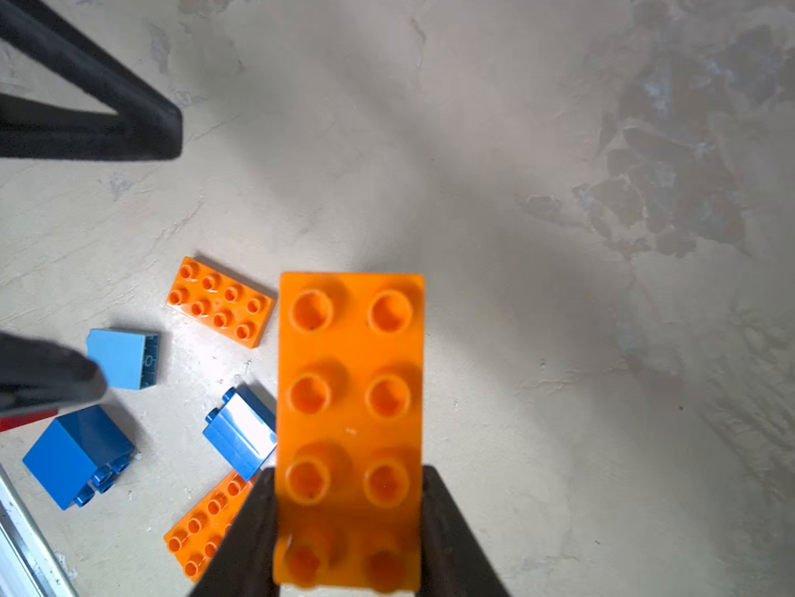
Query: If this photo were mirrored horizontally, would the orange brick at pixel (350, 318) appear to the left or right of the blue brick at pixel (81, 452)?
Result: Left
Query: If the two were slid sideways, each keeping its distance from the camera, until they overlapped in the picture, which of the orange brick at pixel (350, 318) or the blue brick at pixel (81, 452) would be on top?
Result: The orange brick
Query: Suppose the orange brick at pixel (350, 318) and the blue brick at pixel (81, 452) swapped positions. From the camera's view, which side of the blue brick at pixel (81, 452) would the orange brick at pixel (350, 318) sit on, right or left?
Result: Left
